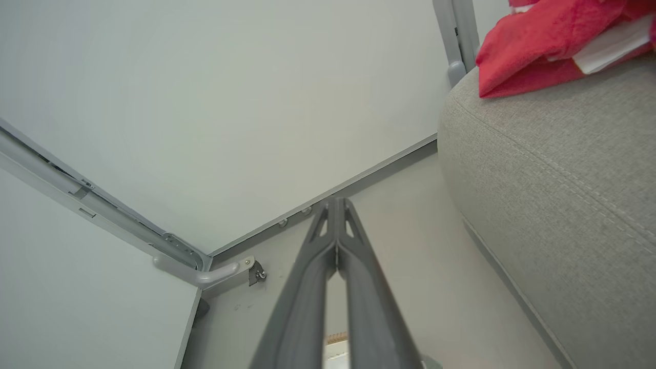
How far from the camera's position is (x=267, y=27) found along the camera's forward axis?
51.6 cm

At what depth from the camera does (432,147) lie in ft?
2.568

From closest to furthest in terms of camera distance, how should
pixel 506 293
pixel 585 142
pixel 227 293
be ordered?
pixel 585 142
pixel 506 293
pixel 227 293

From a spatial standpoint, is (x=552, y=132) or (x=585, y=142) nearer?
(x=585, y=142)

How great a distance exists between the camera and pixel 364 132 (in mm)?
681

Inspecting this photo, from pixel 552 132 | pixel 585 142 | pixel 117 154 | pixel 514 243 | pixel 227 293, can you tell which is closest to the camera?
pixel 585 142

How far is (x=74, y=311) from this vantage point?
19.59 inches

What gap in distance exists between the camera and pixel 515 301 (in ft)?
1.395

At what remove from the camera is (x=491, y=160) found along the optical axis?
276 millimetres

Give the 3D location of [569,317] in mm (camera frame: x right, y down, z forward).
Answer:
(230, 127, 225)

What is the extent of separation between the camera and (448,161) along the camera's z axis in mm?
386

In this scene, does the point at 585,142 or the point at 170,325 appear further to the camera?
the point at 170,325

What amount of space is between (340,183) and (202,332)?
64.3 cm

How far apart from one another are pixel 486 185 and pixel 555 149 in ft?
0.278

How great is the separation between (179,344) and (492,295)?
2.514ft

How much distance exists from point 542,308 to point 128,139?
86.6 centimetres

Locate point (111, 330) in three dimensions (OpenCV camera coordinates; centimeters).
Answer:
(-48.7, 33.2, 54.1)

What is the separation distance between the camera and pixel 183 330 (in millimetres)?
685

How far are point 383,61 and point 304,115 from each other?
22.6 centimetres

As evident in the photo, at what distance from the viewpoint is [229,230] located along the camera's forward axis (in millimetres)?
849

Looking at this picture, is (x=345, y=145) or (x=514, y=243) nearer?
(x=514, y=243)

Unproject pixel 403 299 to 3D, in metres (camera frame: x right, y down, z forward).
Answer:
(0.162, 0.247, 0.530)

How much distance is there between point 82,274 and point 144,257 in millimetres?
152
